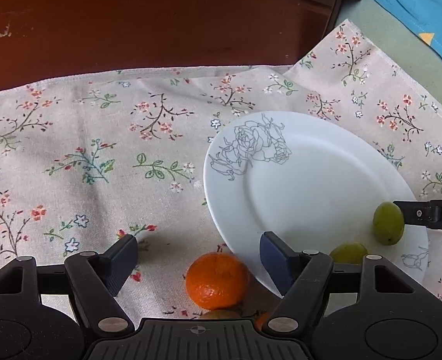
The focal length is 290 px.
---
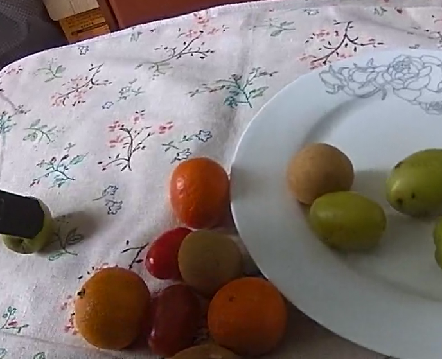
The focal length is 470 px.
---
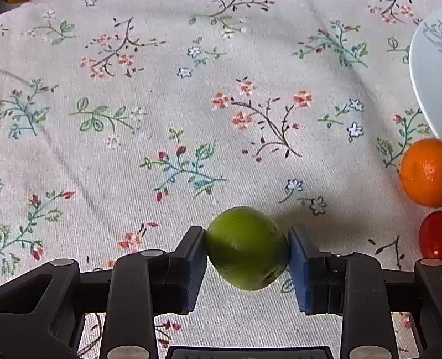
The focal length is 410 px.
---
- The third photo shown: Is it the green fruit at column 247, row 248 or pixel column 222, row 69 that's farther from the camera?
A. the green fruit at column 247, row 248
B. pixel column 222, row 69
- B
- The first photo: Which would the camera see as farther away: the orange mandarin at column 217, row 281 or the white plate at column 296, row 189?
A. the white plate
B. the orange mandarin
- A
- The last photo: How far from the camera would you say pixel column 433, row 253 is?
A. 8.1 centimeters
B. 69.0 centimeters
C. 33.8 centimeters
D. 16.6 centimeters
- D
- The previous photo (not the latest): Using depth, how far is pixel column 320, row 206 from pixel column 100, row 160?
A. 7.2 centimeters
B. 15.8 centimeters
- B
